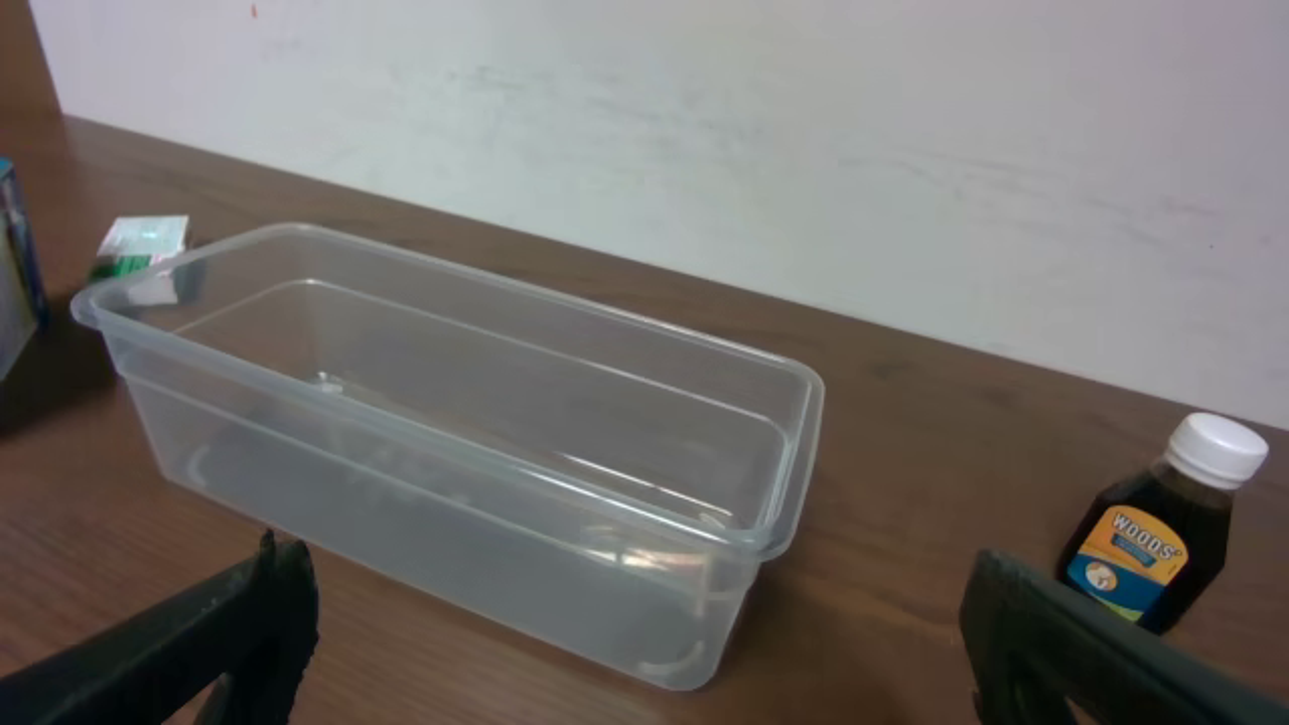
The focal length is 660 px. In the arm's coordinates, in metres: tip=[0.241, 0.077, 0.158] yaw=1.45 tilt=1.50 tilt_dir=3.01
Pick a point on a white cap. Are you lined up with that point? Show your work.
White cap: at (1217, 450)
Where the gripper would land, going straight down: below the picture
Error right in the picture: about 0.244 m
Error up in the picture: about 0.151 m
Picture right, in the arm's axes = (cos(yaw), sin(yaw)) = (cos(1.45), sin(1.45)) = (0.121, 0.993)
Picture up, in the arm's axes = (-sin(yaw), cos(yaw)) = (-0.993, 0.121)
Move = error right * picture right + error up * picture up = 0.244 * (0.121, 0.993) + 0.151 * (-0.993, 0.121) = (-0.120, 0.261) m
Goal = tip + move = (0.241, 0.077) + (-0.120, 0.261) = (0.121, 0.338) m
Distance to move = sqrt((-0.120)^2 + 0.261^2) = 0.287 m
Lined up (within 0.02 m)? 0.287 >= 0.02, so no
